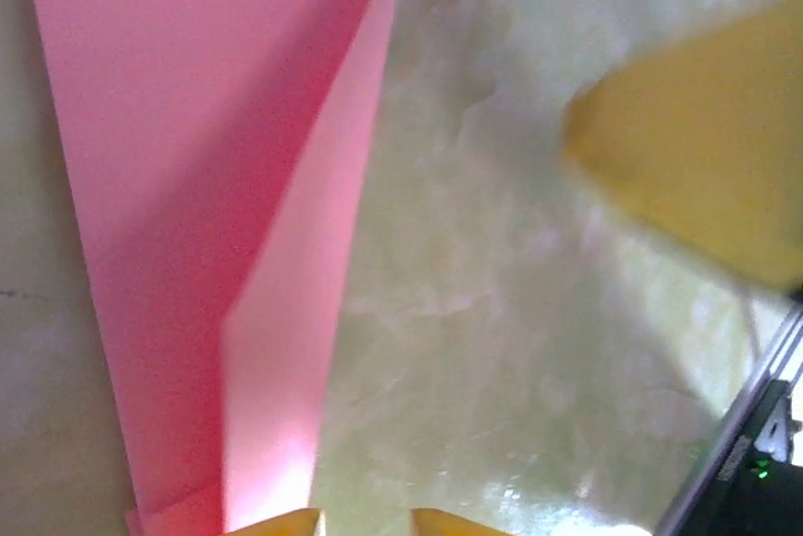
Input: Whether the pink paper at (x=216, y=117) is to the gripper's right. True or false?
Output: false
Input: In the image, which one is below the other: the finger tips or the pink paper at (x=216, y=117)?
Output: the finger tips
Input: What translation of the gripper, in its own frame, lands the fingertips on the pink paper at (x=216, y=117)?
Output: 3.1 cm left / 5.7 cm up / 4.7 cm forward
